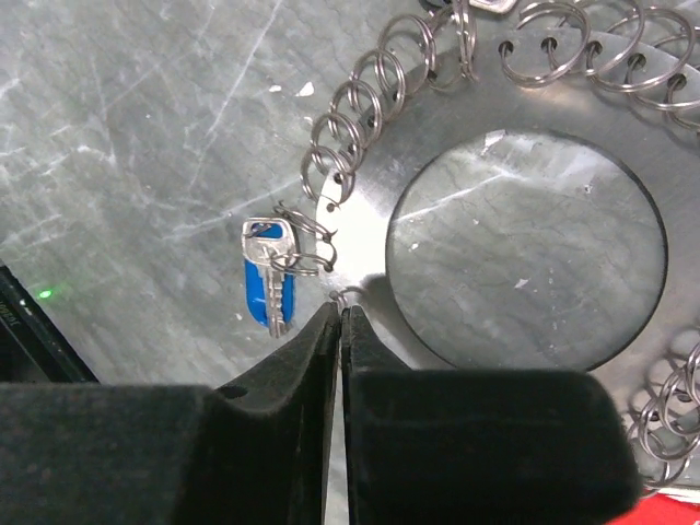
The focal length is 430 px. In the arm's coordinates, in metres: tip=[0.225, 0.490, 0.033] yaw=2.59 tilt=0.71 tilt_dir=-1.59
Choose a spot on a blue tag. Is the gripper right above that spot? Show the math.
Blue tag: at (254, 281)
Where the gripper would land: (368, 291)
Gap right in the picture ≈ -0.051 m
Gap up in the picture ≈ -0.002 m
Picture right, in the arm's axes = (cos(yaw), sin(yaw)) = (cos(2.59), sin(2.59)) = (-0.852, 0.524)
Picture up, in the arm's axes = (-sin(yaw), cos(yaw)) = (-0.524, -0.852)
Move = gap right × picture right + gap up × picture up = -0.051 × (-0.852, 0.524) + (-0.002) × (-0.524, -0.852) = (0.044, -0.025) m
New position = tip + move = (0.225, 0.490) + (0.044, -0.025) = (0.269, 0.465) m
Distance to move = √(0.044² + (-0.025)²) = 0.051 m
Lined up (within 0.02 m)? 0.051 ≥ 0.02, so no
